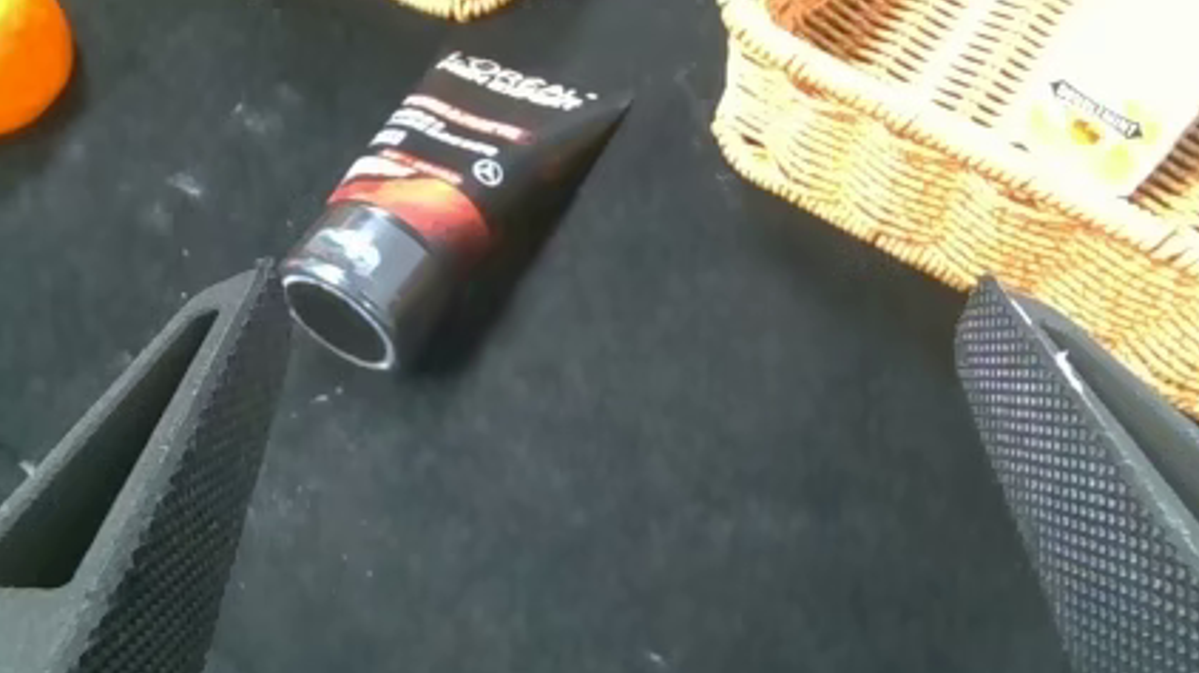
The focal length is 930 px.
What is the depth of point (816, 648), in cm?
25.2
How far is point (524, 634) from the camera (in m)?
0.265
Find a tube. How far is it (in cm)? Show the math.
Position in the image: (481, 151)
Endpoints: (374, 136), (499, 239)
Size in pixels = √((499 − 374)² + (239 − 136)²) = 162 px
Physical size ≈ 5.3 cm
Depth = focal length × physical size / size in pixels = 930 × 5.3 / 162 = 30.4 cm
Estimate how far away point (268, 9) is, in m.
0.367
